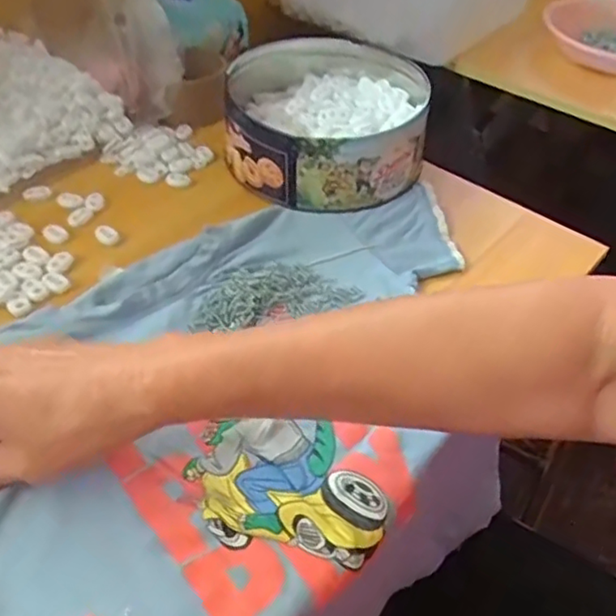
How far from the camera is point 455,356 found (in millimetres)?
294

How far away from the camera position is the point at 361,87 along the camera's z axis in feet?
1.98

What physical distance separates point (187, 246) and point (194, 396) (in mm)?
206

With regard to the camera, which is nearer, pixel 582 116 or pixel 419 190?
pixel 419 190

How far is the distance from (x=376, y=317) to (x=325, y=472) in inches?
4.38

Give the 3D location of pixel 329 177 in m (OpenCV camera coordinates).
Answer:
(0.018, -0.107, 0.507)

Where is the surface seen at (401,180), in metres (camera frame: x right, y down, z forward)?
(0.082, -0.112, 0.542)

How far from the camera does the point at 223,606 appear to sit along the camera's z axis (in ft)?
1.01

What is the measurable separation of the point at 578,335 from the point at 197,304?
26.7 centimetres

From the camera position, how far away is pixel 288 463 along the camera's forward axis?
0.37m

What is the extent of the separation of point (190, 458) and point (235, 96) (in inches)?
15.45

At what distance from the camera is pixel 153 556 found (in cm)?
33.0

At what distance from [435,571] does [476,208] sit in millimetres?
310

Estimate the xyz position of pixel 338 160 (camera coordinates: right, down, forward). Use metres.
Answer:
(0.024, -0.118, 0.497)

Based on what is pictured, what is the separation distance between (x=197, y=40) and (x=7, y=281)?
39.3cm

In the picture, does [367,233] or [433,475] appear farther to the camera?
[367,233]

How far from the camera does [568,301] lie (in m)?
0.29

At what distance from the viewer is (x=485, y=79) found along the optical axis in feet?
2.45

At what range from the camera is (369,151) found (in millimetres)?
499

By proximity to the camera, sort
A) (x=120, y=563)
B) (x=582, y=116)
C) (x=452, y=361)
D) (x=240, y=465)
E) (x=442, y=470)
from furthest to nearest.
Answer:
(x=582, y=116) > (x=442, y=470) > (x=240, y=465) > (x=120, y=563) > (x=452, y=361)

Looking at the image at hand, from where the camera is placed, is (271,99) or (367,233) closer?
(367,233)

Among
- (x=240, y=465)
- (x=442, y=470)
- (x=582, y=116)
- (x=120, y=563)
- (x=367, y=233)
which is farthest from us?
(x=582, y=116)

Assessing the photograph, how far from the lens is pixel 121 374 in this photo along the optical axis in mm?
299
